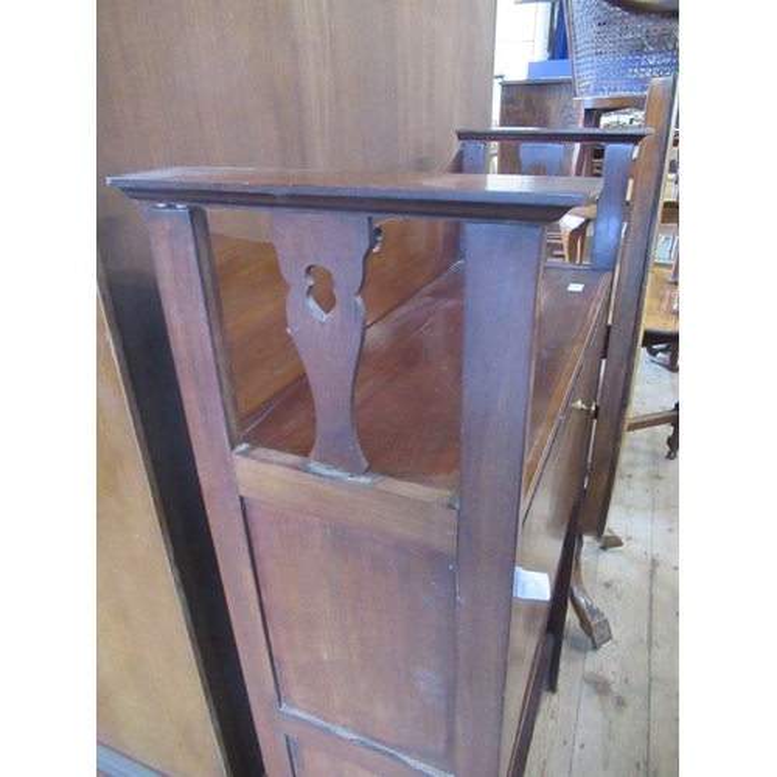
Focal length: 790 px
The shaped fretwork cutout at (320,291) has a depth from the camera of 79 cm.
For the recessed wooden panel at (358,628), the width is 18 cm.
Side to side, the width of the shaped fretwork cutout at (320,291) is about 3 cm.
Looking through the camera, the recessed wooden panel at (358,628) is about 67 cm away.
